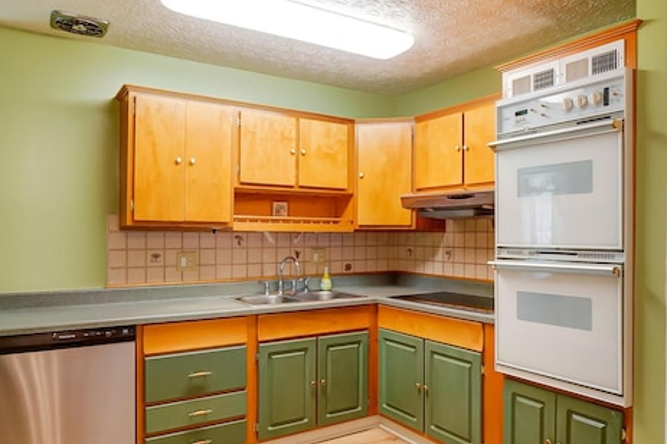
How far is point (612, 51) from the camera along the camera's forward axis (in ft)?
6.94

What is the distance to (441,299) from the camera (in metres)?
3.49

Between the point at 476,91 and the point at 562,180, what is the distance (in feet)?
5.35

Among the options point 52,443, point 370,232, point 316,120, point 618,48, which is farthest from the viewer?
point 370,232

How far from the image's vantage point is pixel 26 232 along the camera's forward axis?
3.21 metres

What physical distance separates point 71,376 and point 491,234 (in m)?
2.62

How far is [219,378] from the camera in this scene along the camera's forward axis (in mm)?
3044

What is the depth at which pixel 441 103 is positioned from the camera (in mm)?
4020

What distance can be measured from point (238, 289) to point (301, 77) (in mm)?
1644

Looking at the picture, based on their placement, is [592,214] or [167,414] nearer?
[592,214]

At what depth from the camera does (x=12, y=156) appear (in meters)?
3.18

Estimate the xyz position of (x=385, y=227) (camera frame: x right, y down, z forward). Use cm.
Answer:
(40, 4, 389)

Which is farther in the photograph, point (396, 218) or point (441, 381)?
point (396, 218)

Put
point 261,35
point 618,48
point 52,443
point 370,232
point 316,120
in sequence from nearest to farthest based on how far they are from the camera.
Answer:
point 618,48, point 52,443, point 261,35, point 316,120, point 370,232

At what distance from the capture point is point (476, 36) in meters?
3.04

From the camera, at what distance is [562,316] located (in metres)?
2.24

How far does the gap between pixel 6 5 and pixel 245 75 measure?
56.9 inches

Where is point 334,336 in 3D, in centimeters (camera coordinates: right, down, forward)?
(2, 75, 342)

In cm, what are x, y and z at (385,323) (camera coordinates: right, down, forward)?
(36, 69, 351)

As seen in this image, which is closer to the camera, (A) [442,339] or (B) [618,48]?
(B) [618,48]

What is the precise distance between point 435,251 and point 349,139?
3.63ft

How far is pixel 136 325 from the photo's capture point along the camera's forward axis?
2838 mm

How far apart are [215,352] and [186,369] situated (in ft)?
0.58
